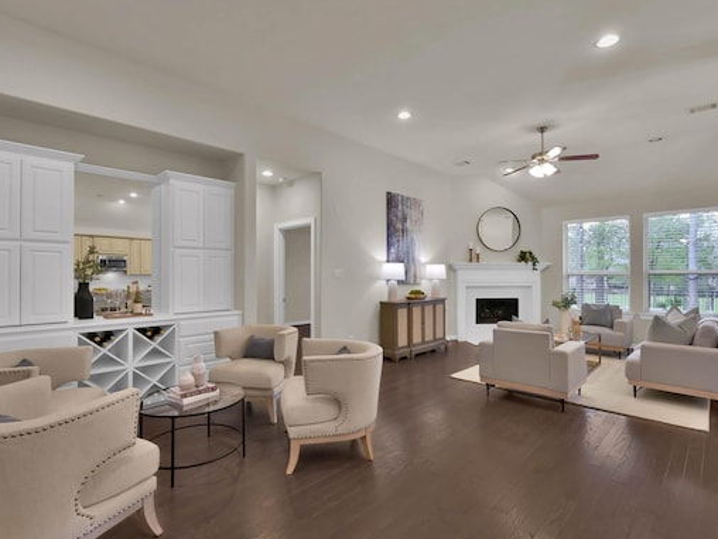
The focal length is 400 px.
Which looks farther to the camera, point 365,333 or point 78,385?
point 365,333

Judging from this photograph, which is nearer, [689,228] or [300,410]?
[300,410]

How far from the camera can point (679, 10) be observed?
117 inches

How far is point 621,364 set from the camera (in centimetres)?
560

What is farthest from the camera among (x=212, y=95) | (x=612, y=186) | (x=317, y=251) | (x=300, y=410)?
(x=612, y=186)

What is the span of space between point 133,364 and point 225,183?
7.26 ft

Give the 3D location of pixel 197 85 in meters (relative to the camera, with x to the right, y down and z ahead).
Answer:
(-1.74, -1.97, 4.27)

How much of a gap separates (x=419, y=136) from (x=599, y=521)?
482cm

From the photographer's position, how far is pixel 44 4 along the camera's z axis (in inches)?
117

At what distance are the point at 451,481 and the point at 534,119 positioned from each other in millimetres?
4347

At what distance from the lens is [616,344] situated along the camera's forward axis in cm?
602

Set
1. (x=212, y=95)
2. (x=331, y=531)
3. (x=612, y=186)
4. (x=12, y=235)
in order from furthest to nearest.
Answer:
(x=612, y=186) > (x=212, y=95) > (x=12, y=235) > (x=331, y=531)

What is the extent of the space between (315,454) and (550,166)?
4.37 meters

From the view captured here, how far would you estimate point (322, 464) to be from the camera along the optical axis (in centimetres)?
280

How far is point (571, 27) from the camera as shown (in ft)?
10.4

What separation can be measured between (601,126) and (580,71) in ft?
5.64

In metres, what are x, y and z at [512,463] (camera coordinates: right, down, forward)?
(1.08, 1.38, 2.84)

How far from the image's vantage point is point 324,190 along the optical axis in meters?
5.63

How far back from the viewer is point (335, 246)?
5763 millimetres

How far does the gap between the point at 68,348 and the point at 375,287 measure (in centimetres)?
412

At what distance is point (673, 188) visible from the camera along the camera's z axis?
6.69 metres

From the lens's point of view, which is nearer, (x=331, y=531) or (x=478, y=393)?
(x=331, y=531)

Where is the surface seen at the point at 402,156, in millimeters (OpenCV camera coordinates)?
(710, -1886, 6693)
